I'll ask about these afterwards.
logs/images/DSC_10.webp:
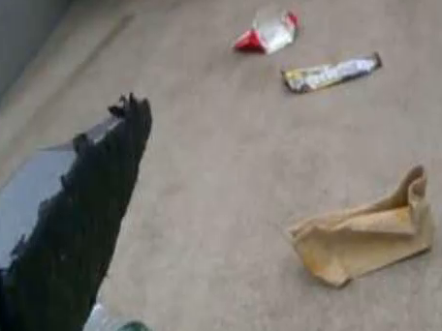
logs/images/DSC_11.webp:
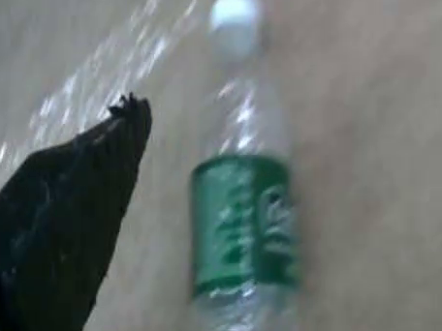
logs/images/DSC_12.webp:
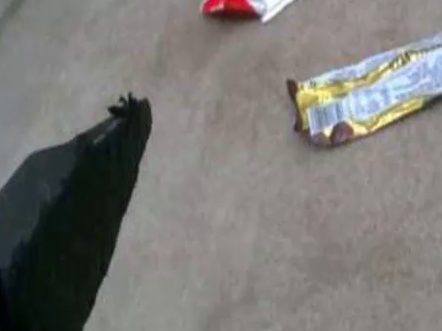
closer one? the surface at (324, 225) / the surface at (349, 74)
surface at (324, 225)
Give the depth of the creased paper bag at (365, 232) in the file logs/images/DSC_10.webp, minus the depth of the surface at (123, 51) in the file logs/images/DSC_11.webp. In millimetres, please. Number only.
201
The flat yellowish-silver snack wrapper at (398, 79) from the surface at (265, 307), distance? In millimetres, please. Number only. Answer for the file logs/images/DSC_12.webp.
195
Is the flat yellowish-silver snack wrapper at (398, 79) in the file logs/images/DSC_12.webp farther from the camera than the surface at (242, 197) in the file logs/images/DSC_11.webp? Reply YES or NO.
YES.
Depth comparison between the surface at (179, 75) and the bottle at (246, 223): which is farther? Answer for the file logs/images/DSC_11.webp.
surface at (179, 75)
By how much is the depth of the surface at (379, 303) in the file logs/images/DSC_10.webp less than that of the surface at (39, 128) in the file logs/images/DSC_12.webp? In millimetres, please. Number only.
83
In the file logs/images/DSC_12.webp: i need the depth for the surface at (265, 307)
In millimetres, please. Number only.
369
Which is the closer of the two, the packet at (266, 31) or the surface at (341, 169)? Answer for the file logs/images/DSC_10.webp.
surface at (341, 169)
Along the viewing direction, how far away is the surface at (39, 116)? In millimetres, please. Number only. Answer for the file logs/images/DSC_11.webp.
373
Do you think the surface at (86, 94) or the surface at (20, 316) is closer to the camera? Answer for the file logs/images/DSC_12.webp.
surface at (20, 316)
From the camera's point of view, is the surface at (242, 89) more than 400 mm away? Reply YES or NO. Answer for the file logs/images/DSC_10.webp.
YES.
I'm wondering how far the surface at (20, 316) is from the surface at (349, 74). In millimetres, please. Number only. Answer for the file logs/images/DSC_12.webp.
403
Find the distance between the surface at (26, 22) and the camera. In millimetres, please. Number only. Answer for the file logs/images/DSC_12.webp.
811
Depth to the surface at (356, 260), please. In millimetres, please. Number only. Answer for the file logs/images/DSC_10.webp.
577
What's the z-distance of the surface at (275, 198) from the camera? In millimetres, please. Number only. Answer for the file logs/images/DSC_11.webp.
259
